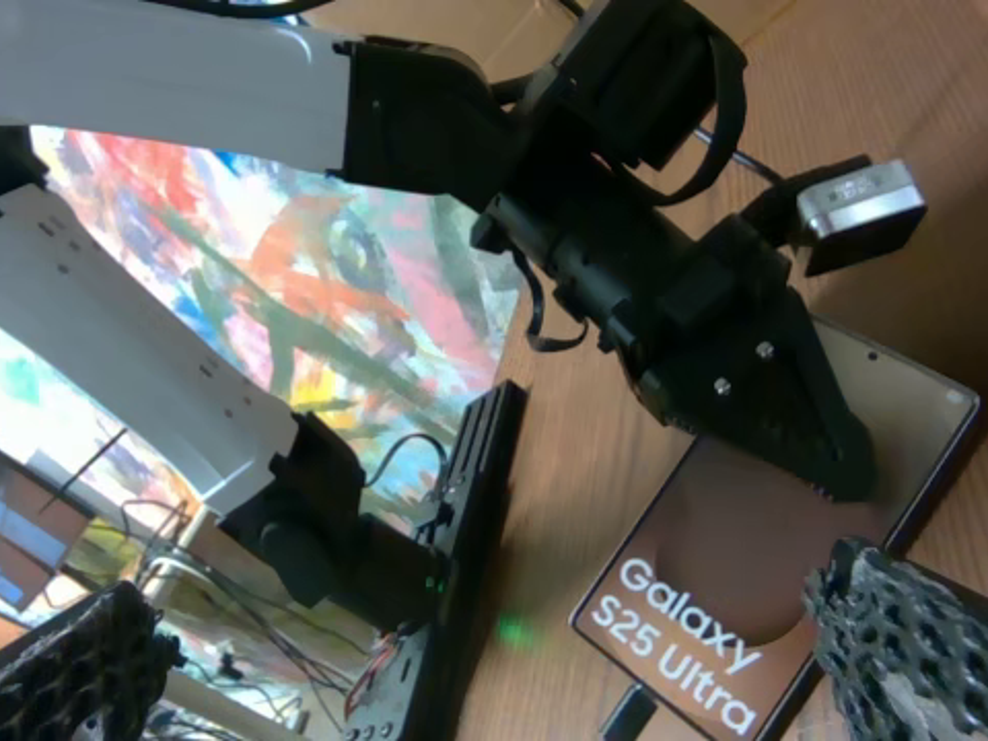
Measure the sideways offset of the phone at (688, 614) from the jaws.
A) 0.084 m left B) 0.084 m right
B
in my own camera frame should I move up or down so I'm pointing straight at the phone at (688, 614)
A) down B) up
A
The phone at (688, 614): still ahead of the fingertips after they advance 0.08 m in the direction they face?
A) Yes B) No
A
